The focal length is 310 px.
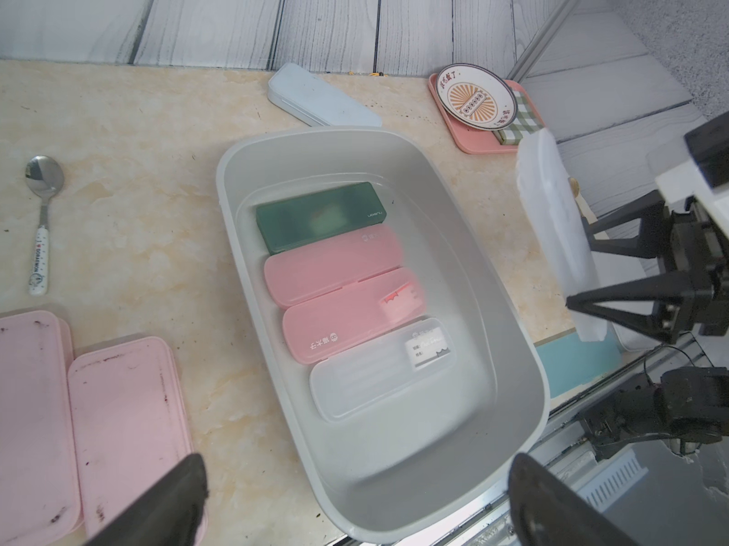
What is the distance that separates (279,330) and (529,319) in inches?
16.41

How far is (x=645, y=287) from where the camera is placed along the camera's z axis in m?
0.25

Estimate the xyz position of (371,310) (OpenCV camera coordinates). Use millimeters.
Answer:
(9, 50, 420)

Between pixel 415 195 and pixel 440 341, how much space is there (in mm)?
219

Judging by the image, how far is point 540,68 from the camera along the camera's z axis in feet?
2.68

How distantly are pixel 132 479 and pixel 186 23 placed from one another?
1.887ft

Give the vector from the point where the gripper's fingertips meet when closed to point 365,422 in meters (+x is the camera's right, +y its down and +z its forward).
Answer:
(0.005, 0.119, 0.280)

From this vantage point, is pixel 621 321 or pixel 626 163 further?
pixel 626 163

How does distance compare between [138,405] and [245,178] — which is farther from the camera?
[245,178]

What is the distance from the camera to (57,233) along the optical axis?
0.35 metres

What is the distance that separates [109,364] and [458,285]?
447mm

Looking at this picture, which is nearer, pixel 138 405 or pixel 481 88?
pixel 138 405

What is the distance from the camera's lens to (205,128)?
47.5 cm

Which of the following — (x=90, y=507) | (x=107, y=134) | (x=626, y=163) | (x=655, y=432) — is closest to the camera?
(x=90, y=507)

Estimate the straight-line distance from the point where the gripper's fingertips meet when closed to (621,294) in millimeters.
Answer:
272

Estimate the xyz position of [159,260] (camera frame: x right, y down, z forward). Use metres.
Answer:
(-0.260, -0.015, 0.374)

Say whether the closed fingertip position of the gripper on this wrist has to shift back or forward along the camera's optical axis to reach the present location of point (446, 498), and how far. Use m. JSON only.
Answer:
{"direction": "forward", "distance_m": 0.205}

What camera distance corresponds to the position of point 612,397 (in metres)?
0.51

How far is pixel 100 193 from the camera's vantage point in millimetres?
382

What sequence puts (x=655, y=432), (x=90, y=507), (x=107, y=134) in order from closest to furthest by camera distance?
(x=90, y=507), (x=107, y=134), (x=655, y=432)

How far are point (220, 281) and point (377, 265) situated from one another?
0.22 m

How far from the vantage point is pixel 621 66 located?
27.36 inches

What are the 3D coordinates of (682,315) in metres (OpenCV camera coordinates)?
(0.238, 0.030, 0.242)

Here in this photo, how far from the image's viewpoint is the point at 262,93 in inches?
21.39

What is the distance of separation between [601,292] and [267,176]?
40.4 centimetres

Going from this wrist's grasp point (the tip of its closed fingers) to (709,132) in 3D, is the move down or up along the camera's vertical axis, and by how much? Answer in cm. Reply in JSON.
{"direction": "up", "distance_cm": 13.8}

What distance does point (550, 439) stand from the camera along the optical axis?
46.0 cm
